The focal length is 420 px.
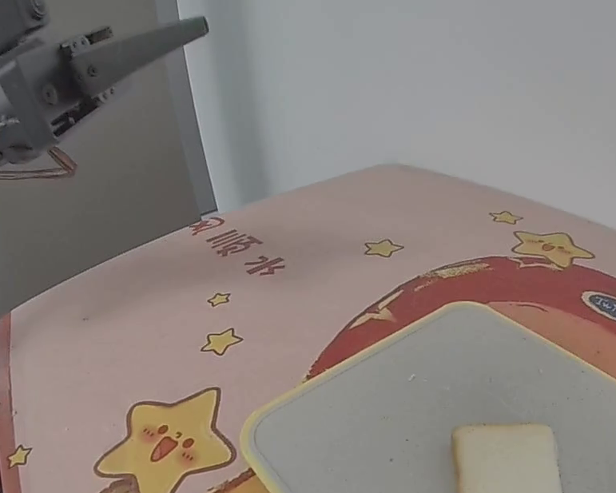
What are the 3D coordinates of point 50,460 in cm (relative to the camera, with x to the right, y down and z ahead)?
(-17.6, 12.3, 23.3)

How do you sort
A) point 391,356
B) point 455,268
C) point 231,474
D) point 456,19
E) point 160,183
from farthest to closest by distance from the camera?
point 160,183 > point 456,19 > point 455,268 > point 391,356 > point 231,474

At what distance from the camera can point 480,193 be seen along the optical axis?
0.54 meters

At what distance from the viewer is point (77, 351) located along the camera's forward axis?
1.119 ft

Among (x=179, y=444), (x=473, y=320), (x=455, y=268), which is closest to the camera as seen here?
(x=179, y=444)

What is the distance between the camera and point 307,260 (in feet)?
1.34

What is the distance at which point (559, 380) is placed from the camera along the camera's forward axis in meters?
0.21

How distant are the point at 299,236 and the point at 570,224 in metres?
0.31

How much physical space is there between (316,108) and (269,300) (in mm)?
588

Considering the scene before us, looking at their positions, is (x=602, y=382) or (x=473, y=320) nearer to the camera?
(x=602, y=382)

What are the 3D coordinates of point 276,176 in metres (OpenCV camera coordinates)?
(-0.077, -0.172, 1.067)

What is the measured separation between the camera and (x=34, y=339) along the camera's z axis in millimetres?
380

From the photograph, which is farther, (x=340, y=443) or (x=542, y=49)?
(x=542, y=49)

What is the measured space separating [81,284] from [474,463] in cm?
45.6

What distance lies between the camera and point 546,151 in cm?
47.2

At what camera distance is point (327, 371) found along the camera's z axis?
25.6cm

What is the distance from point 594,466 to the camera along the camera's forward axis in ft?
0.50

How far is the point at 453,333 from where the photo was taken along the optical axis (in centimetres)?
27.1

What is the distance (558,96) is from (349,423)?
0.45 metres

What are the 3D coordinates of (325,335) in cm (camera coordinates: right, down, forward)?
(1.2, 6.3, 29.6)

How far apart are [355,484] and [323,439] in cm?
3.5

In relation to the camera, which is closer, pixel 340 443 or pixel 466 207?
pixel 340 443

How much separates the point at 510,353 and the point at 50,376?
35.7 cm
